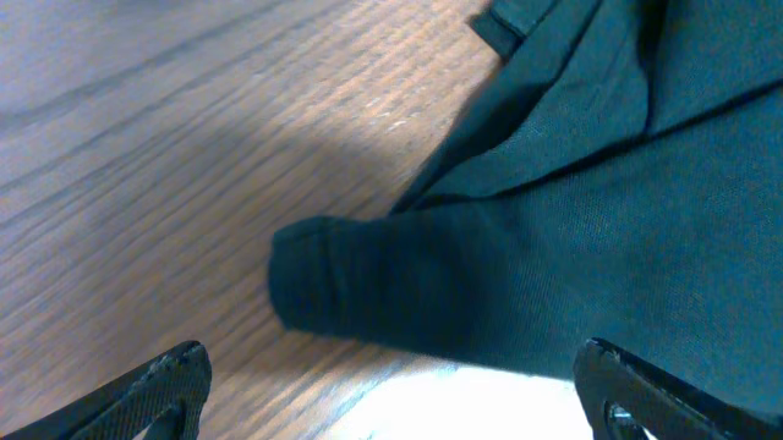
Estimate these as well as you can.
To center the gathered black fabric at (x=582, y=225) on the tool axis, the gripper moves 2.7 inches right and 0.3 inches up.
